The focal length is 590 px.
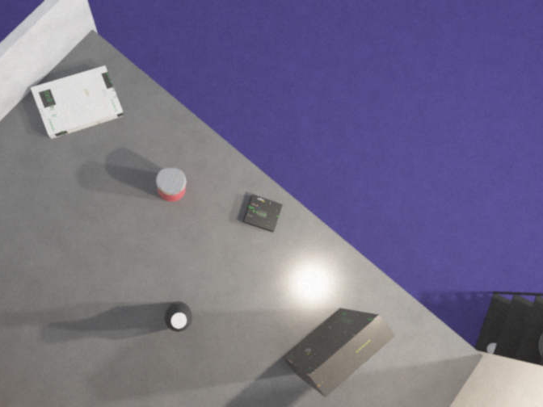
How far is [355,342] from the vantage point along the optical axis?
3.896 ft

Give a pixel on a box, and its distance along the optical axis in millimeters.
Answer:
[262,213], 1463 millimeters

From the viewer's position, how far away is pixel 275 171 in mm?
2423

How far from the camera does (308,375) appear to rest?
3.837 ft

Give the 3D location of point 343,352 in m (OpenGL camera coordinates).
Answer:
(0.145, -0.301, -1.181)

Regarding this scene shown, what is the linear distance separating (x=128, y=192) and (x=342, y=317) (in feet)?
1.96

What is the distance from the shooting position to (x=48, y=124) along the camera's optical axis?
1404 mm

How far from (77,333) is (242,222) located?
46.5 cm

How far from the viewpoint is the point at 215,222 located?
147.0cm

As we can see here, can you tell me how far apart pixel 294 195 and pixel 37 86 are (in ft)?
4.02

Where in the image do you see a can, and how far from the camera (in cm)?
[170,183], 134.3 cm

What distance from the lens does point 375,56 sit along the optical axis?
100.83 inches

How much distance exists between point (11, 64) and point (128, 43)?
1.18 m

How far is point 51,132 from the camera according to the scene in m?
1.40

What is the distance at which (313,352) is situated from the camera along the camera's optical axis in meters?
1.29

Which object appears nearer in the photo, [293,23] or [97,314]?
[97,314]

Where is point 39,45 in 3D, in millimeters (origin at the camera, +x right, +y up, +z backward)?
(-506, 346, -1315)

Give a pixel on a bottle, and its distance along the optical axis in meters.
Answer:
[178,316], 1.203 meters

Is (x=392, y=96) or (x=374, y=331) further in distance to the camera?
(x=392, y=96)

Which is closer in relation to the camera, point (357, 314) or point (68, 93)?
point (357, 314)
